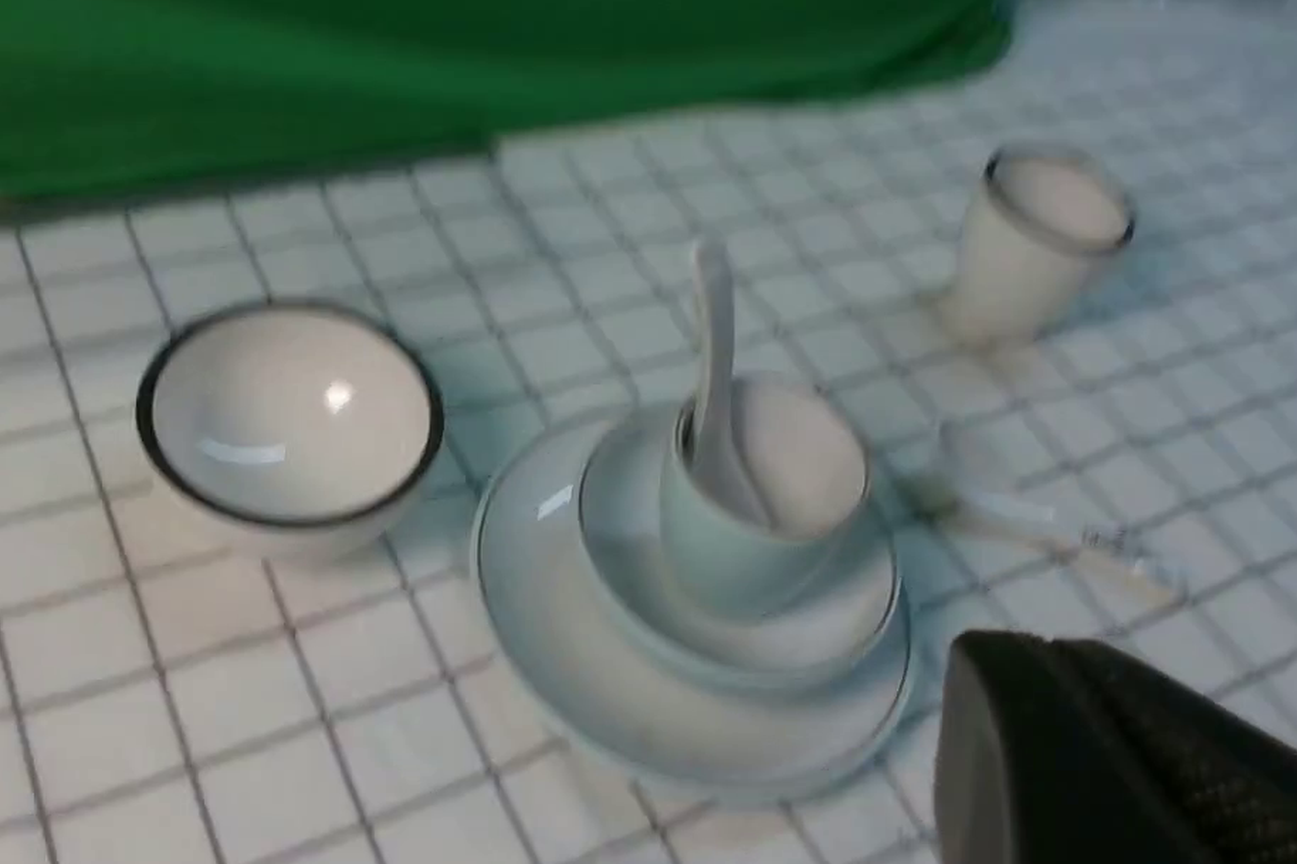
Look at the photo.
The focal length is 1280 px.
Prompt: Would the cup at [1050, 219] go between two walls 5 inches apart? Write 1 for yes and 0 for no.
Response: 1

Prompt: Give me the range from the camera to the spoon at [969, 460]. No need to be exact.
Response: 24 inches

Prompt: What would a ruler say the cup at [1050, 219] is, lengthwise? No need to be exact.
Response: 4 inches

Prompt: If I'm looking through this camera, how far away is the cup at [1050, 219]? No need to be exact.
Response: 26 inches

